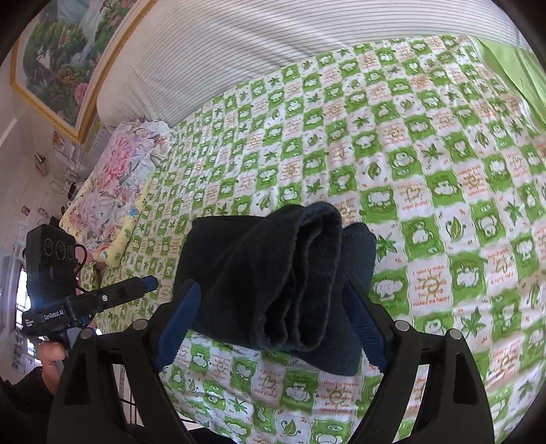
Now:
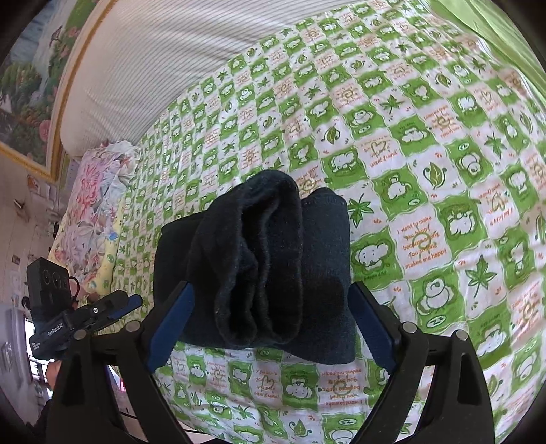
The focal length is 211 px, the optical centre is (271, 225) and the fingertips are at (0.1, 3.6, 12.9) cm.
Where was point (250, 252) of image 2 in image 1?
[292, 270]
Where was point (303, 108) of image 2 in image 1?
[350, 135]
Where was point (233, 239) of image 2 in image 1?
[284, 259]
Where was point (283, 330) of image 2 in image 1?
[307, 341]
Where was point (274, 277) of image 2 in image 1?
[307, 294]
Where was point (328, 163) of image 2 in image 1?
[365, 197]
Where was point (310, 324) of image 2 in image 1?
[328, 338]
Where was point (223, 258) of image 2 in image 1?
[268, 271]
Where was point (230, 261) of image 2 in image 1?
[278, 278]
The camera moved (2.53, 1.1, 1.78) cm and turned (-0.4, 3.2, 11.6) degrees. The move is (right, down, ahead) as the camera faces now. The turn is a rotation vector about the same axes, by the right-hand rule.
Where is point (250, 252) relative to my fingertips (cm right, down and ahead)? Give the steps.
Match in image 1: (292, 270)
Lens distortion: small
Without the rotation = (292, 270) rotated by (0.4, -3.2, -11.6) degrees = (289, 264)
Parallax in x = 289 - 250 = 39 px
Pixels from centre = 289 - 271 = 18 px
Depth = (focal length * move right - pixels from centre * move ahead) / parallax = (211 * 2.53 - 18 * 1.78) / 39 = (533.83 - 32.04) / 39 = 501.79 / 39 = 12.9 cm
Right of the camera = (x - centre x) * depth / focal length = (250 - 271) * 12.9 / 211 = -1.3 cm
Down from the camera = (y - centre y) * depth / focal length = (252 - 225) * 12.9 / 211 = 1.7 cm
From the fingertips = (right, down, depth) - fingertips = (-1.3, 1.7, 12.9) - (0.1, 3.6, 12.9) = (-1.4, -1.9, 0.0) cm
Would the fingertips close on that exact spot? no
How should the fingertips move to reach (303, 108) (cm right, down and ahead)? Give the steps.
Match in image 1: (350, 135)
Lens distortion: too large to triangulate
Depth: about 24.8 cm
Right of the camera: about 4.4 cm
Down from the camera: about -15.7 cm
From the fingertips = (right, down, depth) - fingertips = (4.4, -15.7, 24.8) - (0.1, 3.6, 12.9) = (4.3, -19.3, 11.9) cm
Would the fingertips close on that exact spot? no
